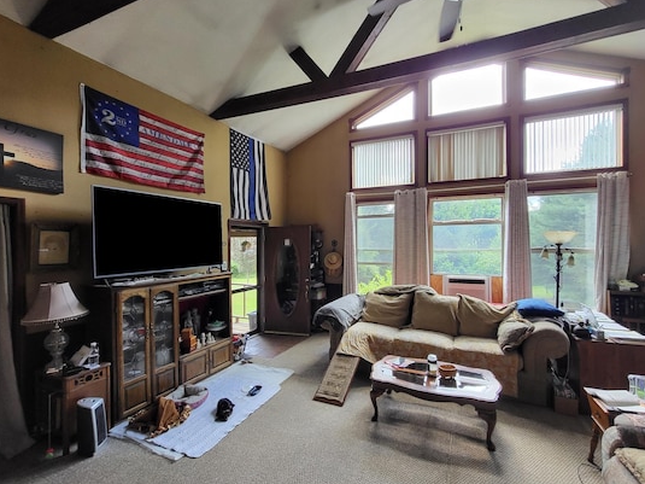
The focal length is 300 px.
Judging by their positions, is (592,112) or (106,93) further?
(592,112)

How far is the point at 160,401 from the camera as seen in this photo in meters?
2.75

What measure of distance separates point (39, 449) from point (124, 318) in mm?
1055

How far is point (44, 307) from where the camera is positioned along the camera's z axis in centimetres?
238

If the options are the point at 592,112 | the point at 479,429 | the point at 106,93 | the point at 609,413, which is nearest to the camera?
the point at 609,413

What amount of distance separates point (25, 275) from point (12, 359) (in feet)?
2.10

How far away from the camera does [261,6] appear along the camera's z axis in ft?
9.78

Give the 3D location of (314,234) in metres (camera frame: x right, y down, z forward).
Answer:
(-0.12, -0.13, 5.68)

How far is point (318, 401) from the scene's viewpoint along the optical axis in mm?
2992

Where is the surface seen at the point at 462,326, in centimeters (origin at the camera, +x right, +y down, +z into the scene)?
(168, 101, 351)

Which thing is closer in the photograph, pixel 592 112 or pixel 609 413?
pixel 609 413

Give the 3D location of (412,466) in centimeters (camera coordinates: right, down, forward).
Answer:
(64, 157, 206)

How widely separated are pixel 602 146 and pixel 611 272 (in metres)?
1.72

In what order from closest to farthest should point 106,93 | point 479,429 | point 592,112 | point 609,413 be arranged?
point 609,413 → point 479,429 → point 106,93 → point 592,112

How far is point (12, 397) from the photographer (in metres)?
2.48

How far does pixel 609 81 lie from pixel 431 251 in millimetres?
3341

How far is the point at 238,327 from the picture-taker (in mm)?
5310

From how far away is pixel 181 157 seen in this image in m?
3.88

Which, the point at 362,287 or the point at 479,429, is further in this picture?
the point at 362,287

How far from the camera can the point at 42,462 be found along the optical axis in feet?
7.53

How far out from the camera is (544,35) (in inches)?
102

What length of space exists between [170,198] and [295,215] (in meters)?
2.87

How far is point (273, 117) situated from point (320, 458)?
4.44m
